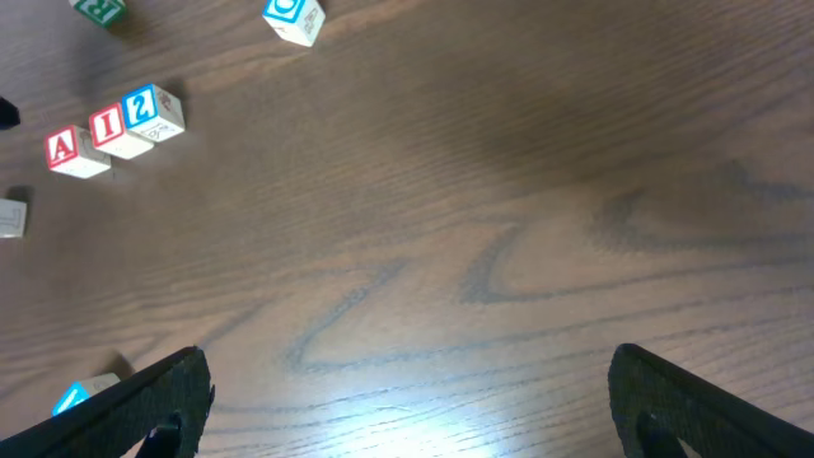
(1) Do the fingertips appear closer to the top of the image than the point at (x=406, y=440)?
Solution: yes
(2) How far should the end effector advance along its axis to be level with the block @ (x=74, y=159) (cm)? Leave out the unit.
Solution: 24
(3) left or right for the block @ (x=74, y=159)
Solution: left
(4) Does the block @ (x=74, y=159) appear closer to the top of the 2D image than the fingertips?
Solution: yes
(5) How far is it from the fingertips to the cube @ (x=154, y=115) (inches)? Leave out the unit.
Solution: 12
